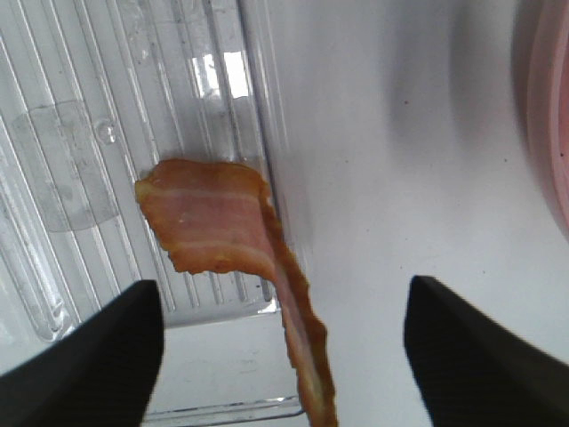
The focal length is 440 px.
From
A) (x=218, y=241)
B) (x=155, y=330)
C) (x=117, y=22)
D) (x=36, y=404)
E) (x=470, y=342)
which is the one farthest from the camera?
(x=218, y=241)

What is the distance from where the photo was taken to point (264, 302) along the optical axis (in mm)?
199

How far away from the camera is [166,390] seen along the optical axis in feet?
0.71

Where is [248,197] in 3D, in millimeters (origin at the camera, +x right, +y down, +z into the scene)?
(-14, 1, 172)

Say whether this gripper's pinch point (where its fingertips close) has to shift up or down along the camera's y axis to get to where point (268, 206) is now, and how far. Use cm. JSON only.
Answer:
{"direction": "up", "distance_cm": 2.7}

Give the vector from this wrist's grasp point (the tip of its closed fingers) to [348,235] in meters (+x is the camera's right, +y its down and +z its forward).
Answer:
(0.028, -0.014, 0.068)

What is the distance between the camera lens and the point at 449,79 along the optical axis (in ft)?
0.54

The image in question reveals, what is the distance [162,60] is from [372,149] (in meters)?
0.09

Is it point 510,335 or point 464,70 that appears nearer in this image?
point 510,335

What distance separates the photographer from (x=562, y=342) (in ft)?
0.68

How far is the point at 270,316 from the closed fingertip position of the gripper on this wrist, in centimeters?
8.5

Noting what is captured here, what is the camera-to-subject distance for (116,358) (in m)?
0.09

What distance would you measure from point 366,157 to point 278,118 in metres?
0.04

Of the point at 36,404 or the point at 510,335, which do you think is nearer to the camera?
the point at 36,404

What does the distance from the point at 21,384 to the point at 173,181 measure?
0.11m

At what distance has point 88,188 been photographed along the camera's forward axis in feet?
0.59

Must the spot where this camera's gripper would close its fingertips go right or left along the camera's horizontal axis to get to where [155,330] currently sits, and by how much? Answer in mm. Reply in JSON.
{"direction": "left", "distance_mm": 32}

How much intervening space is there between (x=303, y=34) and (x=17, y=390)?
0.14 metres

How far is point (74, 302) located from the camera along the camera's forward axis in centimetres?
19.9

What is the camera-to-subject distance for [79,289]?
0.645 ft

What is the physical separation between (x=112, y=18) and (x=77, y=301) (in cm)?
12.2

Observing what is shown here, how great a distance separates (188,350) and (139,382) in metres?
0.11

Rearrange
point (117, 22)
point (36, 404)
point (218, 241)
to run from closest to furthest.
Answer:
point (36, 404) < point (117, 22) < point (218, 241)

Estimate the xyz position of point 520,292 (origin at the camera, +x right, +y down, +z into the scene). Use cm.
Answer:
(10.7, 4.4, 19.9)

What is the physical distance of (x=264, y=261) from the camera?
175 millimetres

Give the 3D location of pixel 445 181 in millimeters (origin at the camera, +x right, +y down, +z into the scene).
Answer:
(67, -5, 180)

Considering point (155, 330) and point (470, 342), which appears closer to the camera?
point (470, 342)
